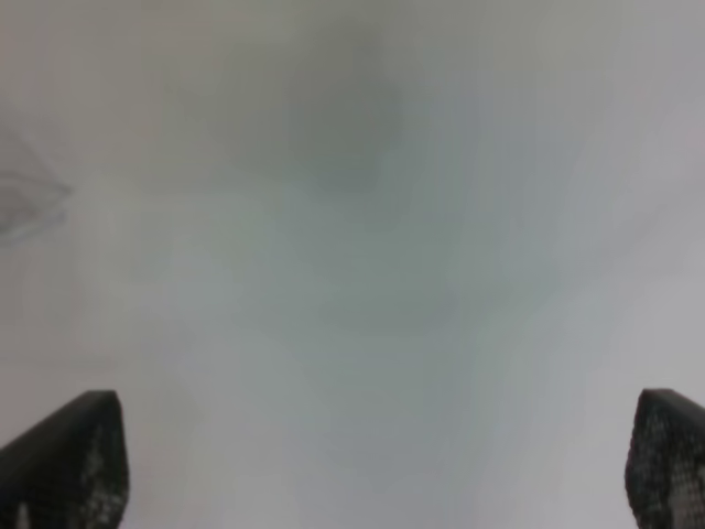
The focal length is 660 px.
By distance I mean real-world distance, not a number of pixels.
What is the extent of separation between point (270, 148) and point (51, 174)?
10.0cm

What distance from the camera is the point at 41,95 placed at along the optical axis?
292 millimetres

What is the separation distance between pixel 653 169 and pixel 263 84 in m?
0.164

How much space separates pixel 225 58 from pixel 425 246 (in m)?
0.116

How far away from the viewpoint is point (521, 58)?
10.56 inches

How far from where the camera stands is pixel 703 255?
275 millimetres

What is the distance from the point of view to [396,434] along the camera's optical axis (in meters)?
0.304

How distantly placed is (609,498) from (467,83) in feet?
0.630

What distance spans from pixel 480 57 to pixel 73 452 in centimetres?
22.4

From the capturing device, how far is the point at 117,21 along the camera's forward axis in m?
0.283

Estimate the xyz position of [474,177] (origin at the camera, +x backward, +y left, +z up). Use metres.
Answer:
(-0.279, -0.052, 0.038)

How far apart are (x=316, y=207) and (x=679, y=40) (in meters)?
0.158

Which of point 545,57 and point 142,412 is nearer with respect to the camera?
point 545,57

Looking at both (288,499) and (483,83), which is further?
(288,499)

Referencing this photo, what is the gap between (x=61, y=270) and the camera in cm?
30.7

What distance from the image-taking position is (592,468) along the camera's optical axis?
29.7 centimetres

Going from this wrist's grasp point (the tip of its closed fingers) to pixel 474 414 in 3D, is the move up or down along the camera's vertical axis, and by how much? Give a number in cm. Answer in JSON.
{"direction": "down", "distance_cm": 3.5}

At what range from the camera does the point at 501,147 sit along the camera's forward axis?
276mm

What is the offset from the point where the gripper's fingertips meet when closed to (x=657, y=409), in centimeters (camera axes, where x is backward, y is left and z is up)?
(1.1, -4.5, 0.8)

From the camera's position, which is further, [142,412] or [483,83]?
[142,412]

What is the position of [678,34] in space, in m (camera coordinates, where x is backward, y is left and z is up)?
(-0.260, -0.127, 0.091)

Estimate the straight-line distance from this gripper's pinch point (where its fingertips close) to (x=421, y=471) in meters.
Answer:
0.198

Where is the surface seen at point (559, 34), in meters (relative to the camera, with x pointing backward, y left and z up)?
(-0.265, -0.083, 0.093)

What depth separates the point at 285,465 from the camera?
31.3cm

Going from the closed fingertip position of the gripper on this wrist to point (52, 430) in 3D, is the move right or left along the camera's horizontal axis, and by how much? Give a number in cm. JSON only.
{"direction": "left", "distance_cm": 4.9}
